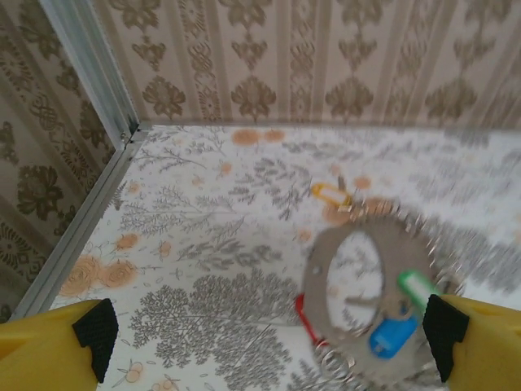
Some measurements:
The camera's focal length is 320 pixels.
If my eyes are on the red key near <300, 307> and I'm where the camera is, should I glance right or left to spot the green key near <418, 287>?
Right.

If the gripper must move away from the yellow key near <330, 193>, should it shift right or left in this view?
Left.

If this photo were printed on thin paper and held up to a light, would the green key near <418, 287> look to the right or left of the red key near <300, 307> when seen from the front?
Right.

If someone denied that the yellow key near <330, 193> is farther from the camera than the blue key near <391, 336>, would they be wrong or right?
Wrong.

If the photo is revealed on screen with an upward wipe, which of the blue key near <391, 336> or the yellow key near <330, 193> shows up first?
The blue key.

